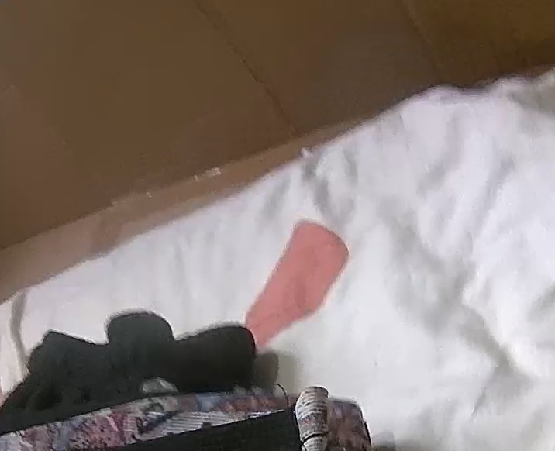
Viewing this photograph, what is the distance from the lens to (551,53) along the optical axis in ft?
1.102

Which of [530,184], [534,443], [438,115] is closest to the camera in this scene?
[534,443]

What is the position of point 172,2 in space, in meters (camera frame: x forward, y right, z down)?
(0.376, -0.073, -0.157)

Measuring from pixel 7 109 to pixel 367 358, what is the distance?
42.0 cm

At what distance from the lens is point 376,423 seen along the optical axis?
0.228m

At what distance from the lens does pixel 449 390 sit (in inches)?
8.62

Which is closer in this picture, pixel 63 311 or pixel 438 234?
pixel 438 234

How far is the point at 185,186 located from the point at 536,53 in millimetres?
300

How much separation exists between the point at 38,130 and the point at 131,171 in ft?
0.336

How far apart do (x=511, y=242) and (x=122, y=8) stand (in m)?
0.309

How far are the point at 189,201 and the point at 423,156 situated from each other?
0.733 ft

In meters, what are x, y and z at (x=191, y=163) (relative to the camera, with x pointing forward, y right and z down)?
(0.485, -0.073, -0.054)

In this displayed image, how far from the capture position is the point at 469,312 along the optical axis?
241 millimetres

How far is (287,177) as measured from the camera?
372 millimetres

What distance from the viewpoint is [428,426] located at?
214mm

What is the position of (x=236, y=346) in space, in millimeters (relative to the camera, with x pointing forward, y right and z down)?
(262, -19, 56)

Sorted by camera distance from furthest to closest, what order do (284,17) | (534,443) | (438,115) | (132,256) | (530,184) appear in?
(132,256) > (284,17) > (438,115) > (530,184) > (534,443)

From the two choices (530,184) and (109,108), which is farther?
(109,108)

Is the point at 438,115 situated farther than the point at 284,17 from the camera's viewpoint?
No

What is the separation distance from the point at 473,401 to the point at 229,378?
109 millimetres

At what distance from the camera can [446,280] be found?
0.851 feet

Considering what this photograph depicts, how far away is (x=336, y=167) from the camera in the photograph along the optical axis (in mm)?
348

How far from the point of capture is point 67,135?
50.1 centimetres
